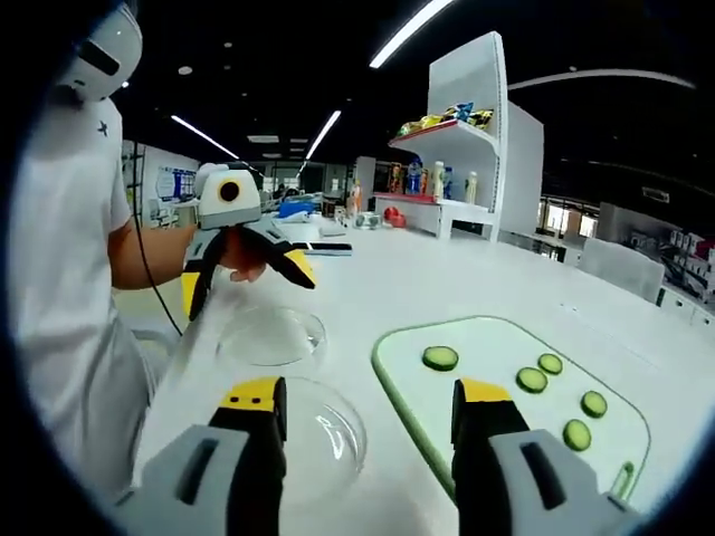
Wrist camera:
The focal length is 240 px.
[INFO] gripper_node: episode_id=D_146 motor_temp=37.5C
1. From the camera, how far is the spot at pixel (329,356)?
The distance between the camera and the spot at pixel (329,356) comes out to 20.4 centimeters.
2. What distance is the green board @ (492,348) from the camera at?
From where the picture was taken, the green board @ (492,348) is about 21.4 centimeters away.
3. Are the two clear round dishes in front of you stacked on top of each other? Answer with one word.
No
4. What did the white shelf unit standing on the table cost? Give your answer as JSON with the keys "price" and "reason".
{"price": null, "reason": "I can't tell what it cost from a photo"}
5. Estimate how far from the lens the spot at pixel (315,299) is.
Judging by eye, the spot at pixel (315,299) is 31.4 centimeters from the camera.
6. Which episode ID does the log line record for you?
Episode D_146
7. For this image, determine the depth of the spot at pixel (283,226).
The z-distance from the camera to the spot at pixel (283,226) is 95.2 centimeters.
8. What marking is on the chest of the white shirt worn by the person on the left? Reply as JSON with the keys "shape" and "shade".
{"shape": "small x or cross", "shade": "dark"}
